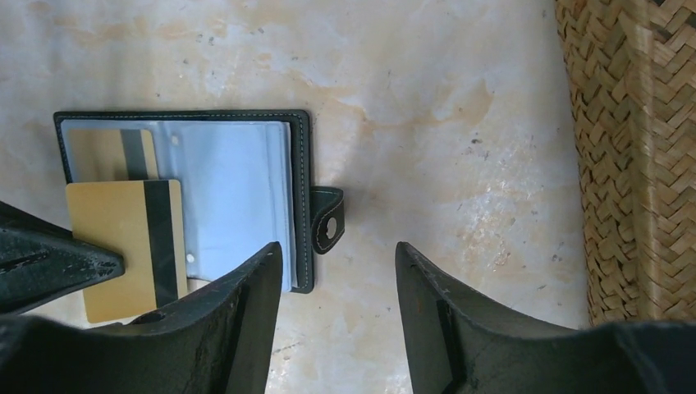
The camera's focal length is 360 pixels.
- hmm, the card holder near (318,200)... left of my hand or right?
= left
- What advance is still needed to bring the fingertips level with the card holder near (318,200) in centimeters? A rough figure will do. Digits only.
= 4
